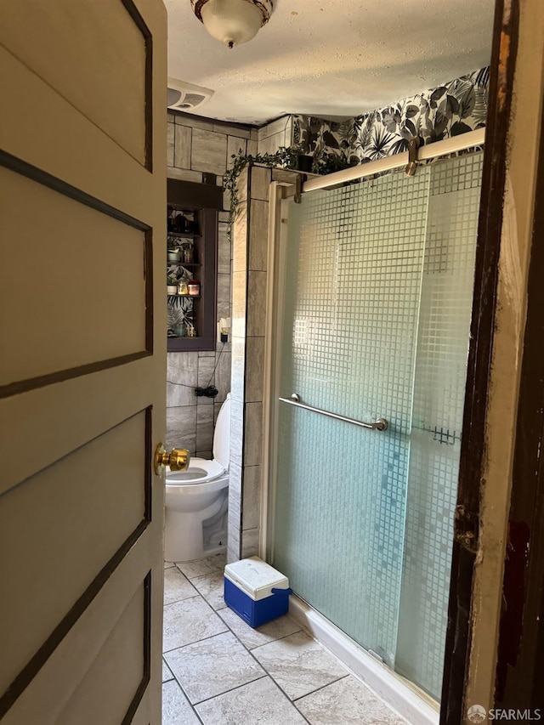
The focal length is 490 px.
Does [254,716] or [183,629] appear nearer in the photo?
[254,716]

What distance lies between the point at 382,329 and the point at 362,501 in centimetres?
67

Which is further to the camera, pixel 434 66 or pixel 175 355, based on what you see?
pixel 175 355

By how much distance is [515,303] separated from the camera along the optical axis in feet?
1.38

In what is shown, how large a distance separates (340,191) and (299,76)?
0.58 metres

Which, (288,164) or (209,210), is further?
(209,210)

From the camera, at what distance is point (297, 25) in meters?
1.72

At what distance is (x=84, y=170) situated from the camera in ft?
2.05

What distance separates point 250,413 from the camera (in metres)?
2.31

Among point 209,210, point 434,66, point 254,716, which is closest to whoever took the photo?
point 254,716

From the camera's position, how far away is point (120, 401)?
2.55 feet

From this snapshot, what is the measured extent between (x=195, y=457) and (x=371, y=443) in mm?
1429

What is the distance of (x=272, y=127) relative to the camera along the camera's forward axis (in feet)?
8.98

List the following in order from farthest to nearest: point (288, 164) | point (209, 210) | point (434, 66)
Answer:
1. point (209, 210)
2. point (288, 164)
3. point (434, 66)

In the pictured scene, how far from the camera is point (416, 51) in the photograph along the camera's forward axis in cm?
188

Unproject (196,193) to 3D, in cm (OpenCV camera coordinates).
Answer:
(-43, -96, 278)

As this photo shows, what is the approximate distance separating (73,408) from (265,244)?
1.75 meters

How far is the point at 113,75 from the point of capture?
2.36 ft

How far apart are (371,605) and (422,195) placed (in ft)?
4.97

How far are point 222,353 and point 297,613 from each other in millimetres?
1506

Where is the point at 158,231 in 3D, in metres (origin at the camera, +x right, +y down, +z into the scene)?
(-0.22, -0.25, 0.95)

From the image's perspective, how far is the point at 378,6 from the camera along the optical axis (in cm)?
160

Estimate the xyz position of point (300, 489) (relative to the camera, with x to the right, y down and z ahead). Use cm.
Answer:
(13, 58, 222)
